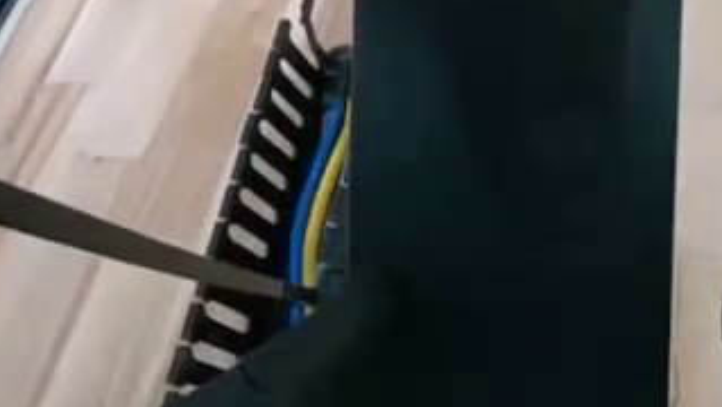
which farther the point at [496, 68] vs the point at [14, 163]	point at [14, 163]
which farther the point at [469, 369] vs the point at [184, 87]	point at [184, 87]
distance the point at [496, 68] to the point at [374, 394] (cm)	4.6
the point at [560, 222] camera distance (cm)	10.5
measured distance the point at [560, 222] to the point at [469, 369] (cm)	2.6
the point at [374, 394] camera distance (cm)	9.1
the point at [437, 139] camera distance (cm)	10.8
